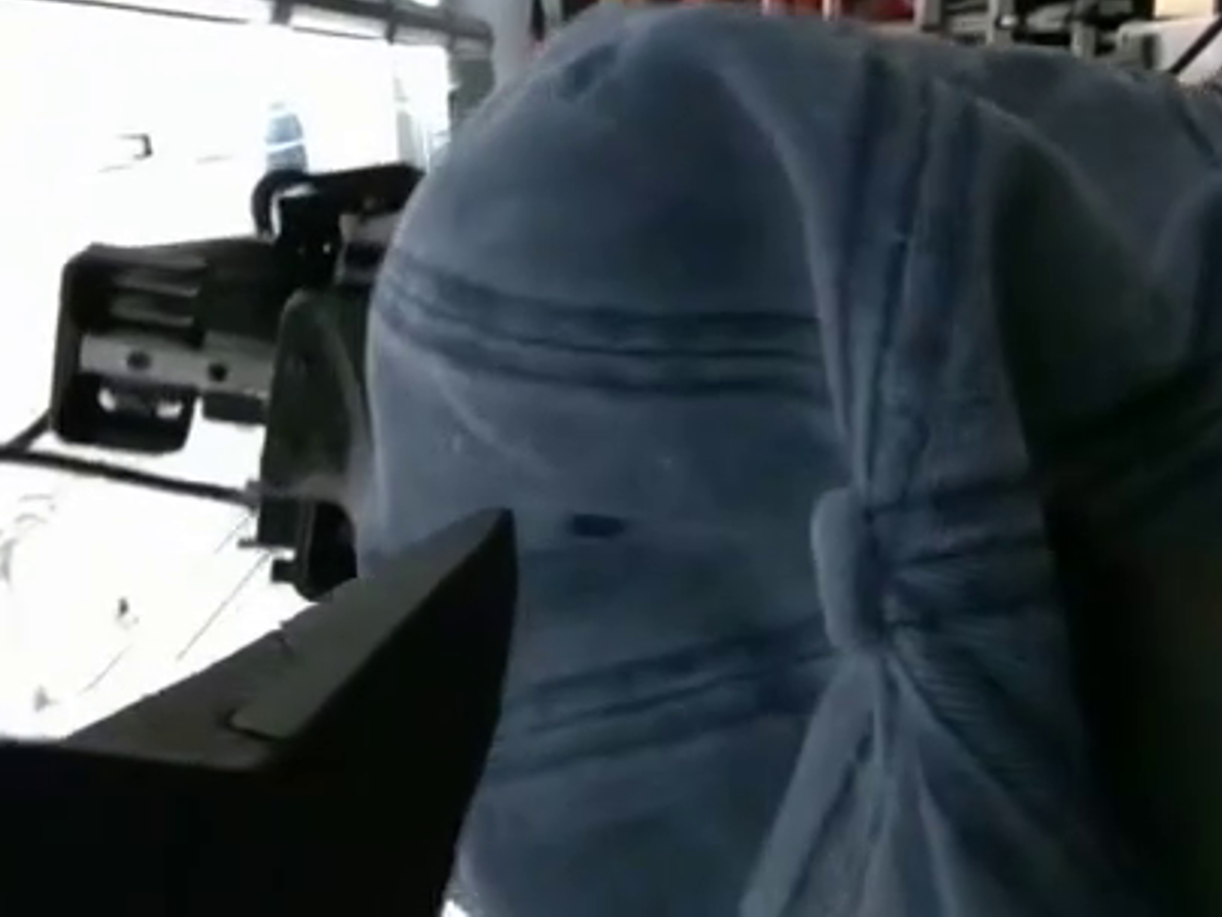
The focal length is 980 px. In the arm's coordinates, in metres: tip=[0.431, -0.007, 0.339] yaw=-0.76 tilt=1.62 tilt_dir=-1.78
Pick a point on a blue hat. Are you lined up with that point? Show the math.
Blue hat: pixel (863, 310)
Spot straight below the gripper: (769, 545)
Error right in the image ≈ -0.031 m (measured parallel to the ground, though from here the point appears right of the landing spot)
Error up in the image ≈ -0.007 m (measured parallel to the ground, though from here the point appears above the landing spot)
Image right, in the arm's axes = (cos(yaw), sin(yaw)) = (cos(-0.76), sin(-0.76)) = (0.725, -0.689)
Image up, in the arm's axes = (-sin(yaw), cos(yaw)) = (0.689, 0.725)
Move = error right · image right + error up · image up = -0.031 · (0.725, -0.689) + (-0.007) · (0.689, 0.725) = (-0.027, 0.016) m
New position = tip + move = (0.431, -0.007) + (-0.027, 0.016) = (0.404, 0.009) m
Length of the move = √((-0.027)² + 0.016²) = 0.031 m
Lined up (within 0.02 m)? 0.031 ≥ 0.02, so no
